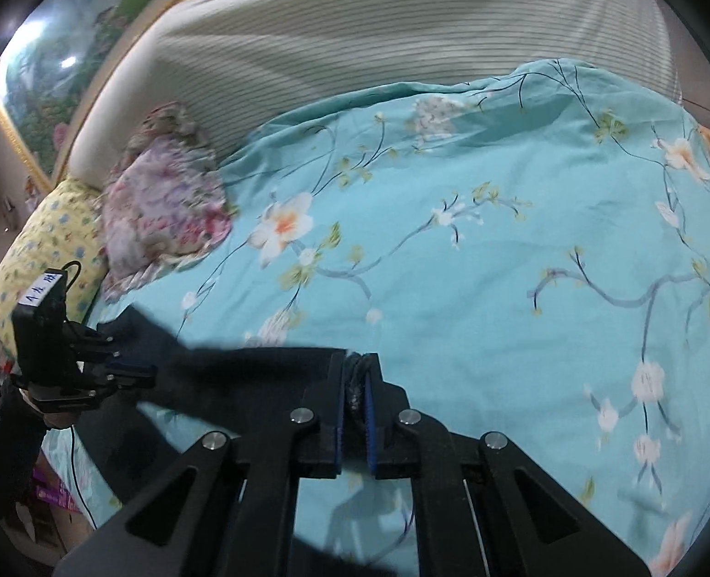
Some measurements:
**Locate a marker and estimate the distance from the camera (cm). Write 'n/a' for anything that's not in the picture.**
n/a

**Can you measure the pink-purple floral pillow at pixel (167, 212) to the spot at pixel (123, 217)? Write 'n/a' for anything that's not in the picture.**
13.2 cm

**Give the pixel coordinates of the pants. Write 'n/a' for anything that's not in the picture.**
(245, 372)

